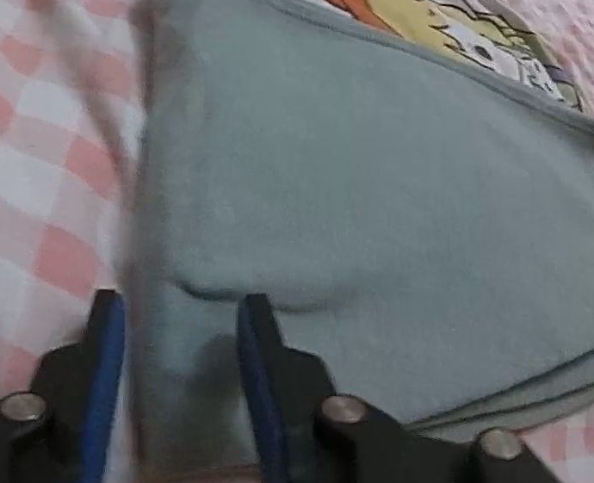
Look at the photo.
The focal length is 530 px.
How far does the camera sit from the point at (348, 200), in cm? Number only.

17.3

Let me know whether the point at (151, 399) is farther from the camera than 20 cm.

no

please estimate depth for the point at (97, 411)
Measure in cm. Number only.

8.2

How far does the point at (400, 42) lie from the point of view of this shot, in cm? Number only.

23.9

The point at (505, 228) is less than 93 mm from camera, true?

no

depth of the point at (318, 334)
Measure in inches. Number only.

5.8

